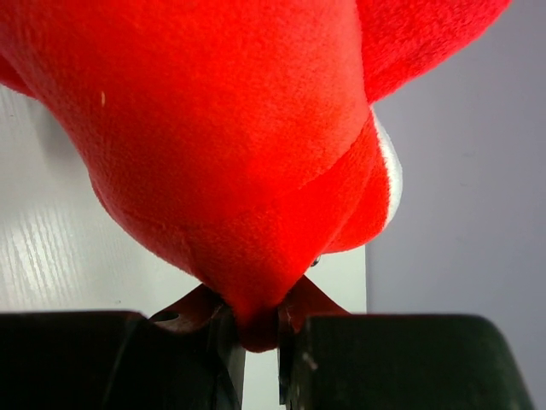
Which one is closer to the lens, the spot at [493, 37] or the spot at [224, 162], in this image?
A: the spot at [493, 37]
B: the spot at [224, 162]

B: the spot at [224, 162]

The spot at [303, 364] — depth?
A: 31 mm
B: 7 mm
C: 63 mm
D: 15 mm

A: 31 mm

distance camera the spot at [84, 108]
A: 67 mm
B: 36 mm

A: 67 mm

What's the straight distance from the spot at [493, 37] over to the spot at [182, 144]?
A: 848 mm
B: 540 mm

B: 540 mm

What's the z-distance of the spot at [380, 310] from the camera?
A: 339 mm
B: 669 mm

B: 669 mm

